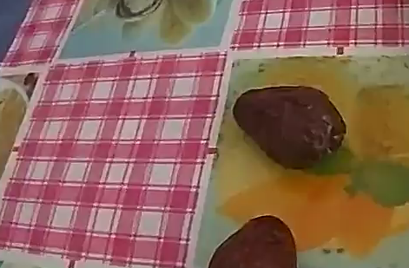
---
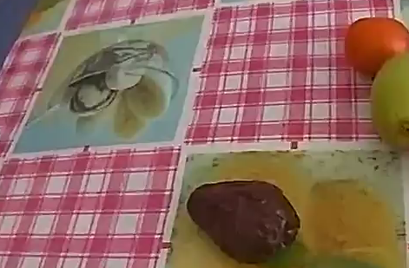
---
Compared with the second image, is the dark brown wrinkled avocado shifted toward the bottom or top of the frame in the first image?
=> top
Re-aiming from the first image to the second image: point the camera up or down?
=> up
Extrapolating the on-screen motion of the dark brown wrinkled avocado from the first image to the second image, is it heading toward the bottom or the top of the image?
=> the bottom
